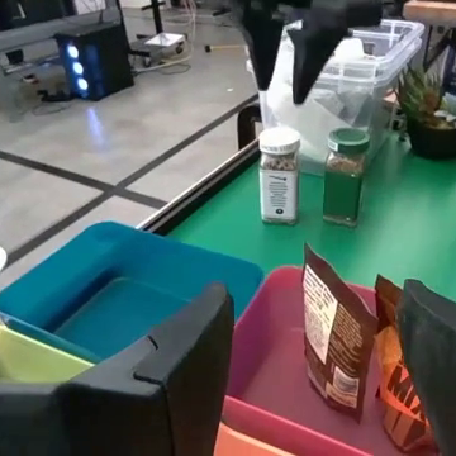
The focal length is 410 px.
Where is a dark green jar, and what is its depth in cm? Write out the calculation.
Position in the image: (350, 139)
Edges: (336, 222), (350, 129)
Apparent size = sqrt((350 - 336)^2 + (222 - 129)^2) = 94 px
Real size: about 11.1 cm
Depth = focal length * real size / apparent size = 410 * 11.1 / 94 = 48.4 cm
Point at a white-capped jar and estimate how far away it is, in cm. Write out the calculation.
Position in the image: (279, 138)
Edges: (279, 127), (279, 222)
Apparent size = 222 - 127 = 95 px
Real size: about 11.2 cm
Depth = focal length * real size / apparent size = 410 * 11.2 / 95 = 48.3 cm
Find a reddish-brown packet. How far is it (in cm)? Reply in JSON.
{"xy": [341, 322], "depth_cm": 25.2}
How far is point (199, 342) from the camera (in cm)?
7.2
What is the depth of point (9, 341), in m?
0.295
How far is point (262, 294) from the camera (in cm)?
31.9
